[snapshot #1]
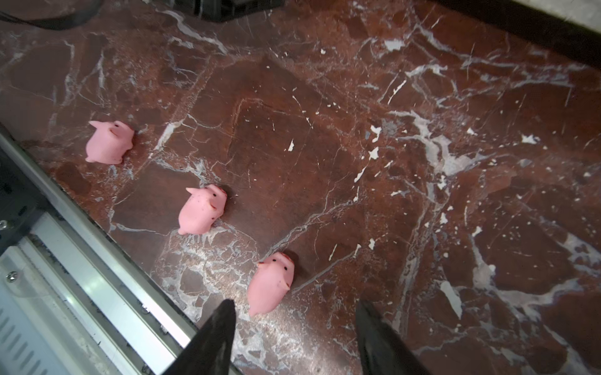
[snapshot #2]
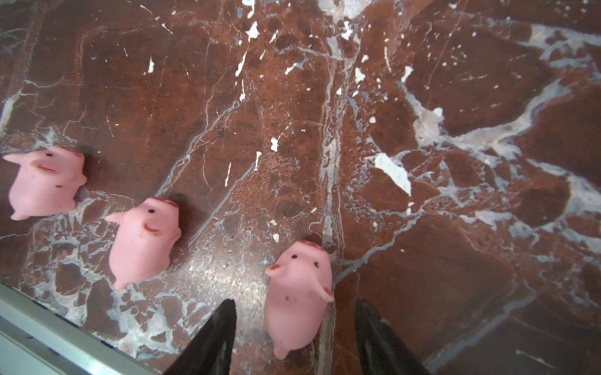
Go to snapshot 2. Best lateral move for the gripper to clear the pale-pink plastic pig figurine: right.
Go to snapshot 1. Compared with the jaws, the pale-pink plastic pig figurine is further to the left in the image.
